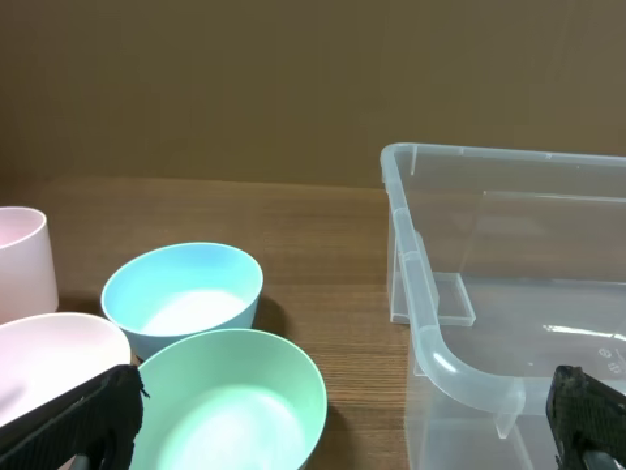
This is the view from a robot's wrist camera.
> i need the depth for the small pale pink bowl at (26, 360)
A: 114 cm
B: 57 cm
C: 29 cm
C: 29 cm
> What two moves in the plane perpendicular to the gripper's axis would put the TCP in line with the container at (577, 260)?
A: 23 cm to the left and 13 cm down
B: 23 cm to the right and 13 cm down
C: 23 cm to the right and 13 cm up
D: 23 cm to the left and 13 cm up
B: 23 cm to the right and 13 cm down
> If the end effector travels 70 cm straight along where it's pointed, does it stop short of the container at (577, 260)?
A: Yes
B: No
B: No
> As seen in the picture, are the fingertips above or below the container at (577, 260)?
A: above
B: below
B: below
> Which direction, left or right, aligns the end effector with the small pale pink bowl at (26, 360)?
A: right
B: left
B: left
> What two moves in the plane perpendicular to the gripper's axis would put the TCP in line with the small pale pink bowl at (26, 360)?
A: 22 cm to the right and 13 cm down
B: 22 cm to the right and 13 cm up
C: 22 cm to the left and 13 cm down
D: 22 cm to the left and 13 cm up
C: 22 cm to the left and 13 cm down
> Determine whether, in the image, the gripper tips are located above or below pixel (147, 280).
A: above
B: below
B: below
